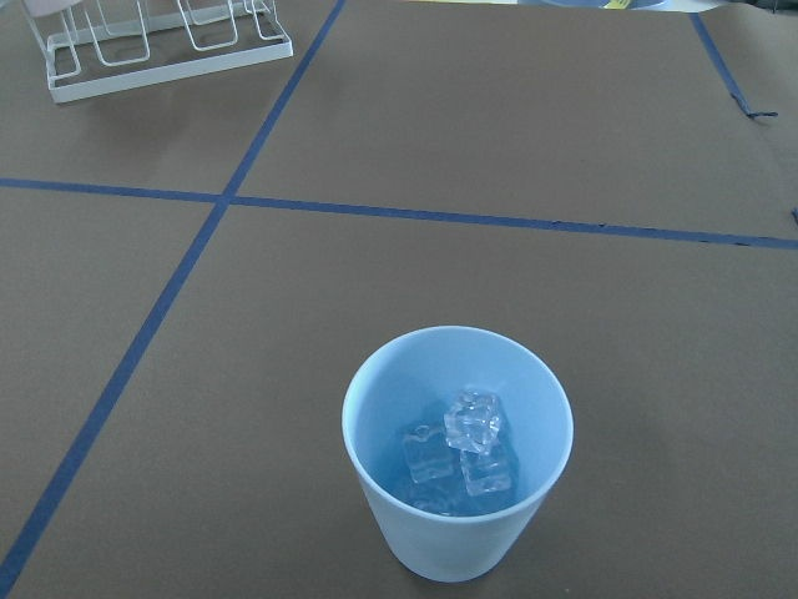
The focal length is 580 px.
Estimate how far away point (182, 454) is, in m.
0.283
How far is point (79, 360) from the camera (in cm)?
32.4
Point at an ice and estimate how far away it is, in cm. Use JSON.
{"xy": [471, 421], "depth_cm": 22.8}
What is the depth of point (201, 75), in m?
0.559
